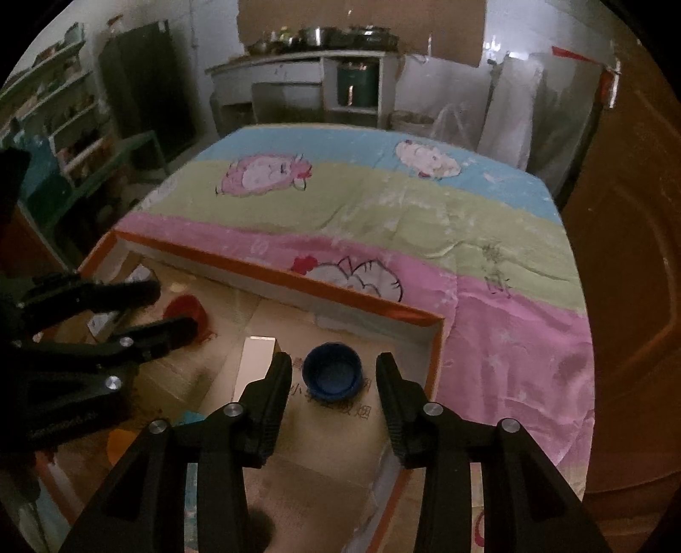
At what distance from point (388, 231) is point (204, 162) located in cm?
30.3

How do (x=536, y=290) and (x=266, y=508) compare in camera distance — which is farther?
(x=536, y=290)

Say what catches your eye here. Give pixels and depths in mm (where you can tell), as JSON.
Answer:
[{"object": "red cap", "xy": [185, 309]}, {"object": "blue cap", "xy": [332, 374], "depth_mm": 136}]

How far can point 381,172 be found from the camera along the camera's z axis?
0.265m

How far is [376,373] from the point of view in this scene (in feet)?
0.375

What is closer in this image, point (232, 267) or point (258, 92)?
point (232, 267)

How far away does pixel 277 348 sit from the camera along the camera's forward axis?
13.9 centimetres

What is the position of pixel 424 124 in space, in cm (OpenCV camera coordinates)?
(51.5, -97.6, 124.7)

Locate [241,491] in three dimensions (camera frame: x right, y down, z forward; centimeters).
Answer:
(-2.4, 5.1, 5.0)

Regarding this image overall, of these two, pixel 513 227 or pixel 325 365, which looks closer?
pixel 325 365

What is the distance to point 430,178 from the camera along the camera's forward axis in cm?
26.1

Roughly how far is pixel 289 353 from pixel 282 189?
0.179 m

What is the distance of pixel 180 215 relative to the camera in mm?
244

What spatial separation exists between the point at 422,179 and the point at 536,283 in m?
0.160

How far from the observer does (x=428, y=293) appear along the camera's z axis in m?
0.171

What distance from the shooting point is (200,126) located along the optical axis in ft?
6.572

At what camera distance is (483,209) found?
230 millimetres

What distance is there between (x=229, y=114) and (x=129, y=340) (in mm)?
2038
